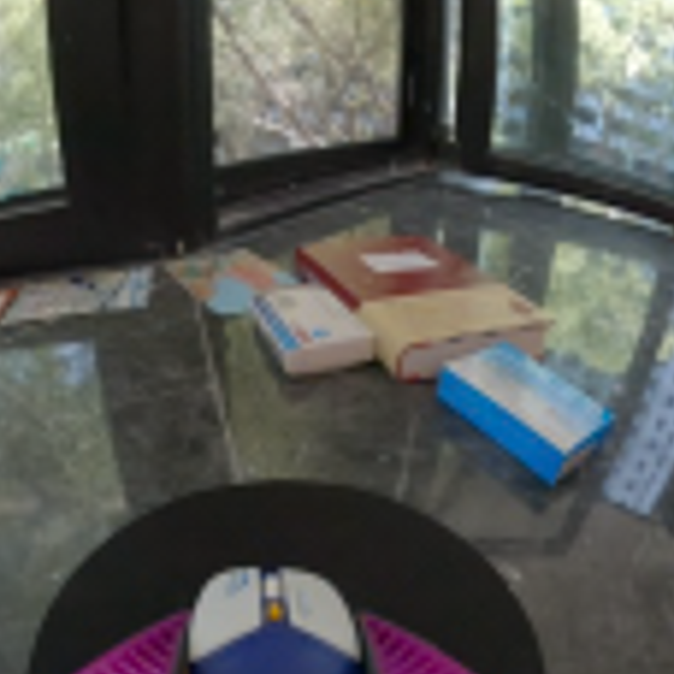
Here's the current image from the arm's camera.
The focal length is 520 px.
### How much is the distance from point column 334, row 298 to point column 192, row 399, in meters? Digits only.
0.154

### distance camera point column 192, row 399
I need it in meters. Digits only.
0.332

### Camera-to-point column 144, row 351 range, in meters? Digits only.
0.382

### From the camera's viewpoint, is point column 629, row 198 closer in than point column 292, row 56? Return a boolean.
False

